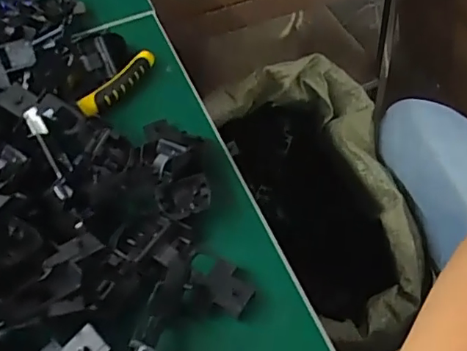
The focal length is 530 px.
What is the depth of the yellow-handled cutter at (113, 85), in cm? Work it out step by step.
Edge pixels: (82, 113), (154, 56)
Physical size across the view: about 8.0 cm
Size in pixels = sqrt((154 - 82)^2 + (113 - 56)^2) = 92 px
Distance = focal length * physical size / size in pixels = 530 * 8.0 / 92 = 46.1 cm
